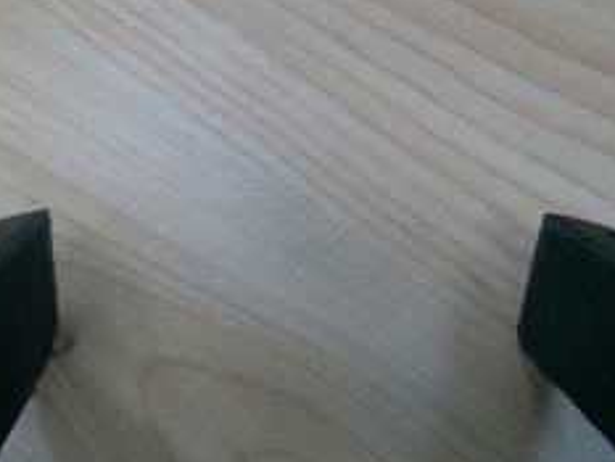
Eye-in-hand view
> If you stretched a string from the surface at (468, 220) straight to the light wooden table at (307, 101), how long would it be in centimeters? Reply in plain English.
~4.1 centimeters
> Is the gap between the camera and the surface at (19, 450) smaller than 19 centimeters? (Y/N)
Y
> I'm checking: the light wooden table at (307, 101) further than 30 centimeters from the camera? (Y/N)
N
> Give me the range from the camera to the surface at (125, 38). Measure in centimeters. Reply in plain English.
Close to 12.7 centimeters.
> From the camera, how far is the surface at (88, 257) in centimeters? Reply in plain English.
10.3 centimeters from the camera.
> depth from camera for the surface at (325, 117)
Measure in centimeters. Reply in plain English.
Its depth is about 12.3 centimeters.
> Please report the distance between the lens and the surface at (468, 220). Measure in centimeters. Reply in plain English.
Roughly 11.5 centimeters from the viewpoint.
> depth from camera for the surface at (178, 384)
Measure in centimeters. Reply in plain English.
9.5 centimeters, roughly.
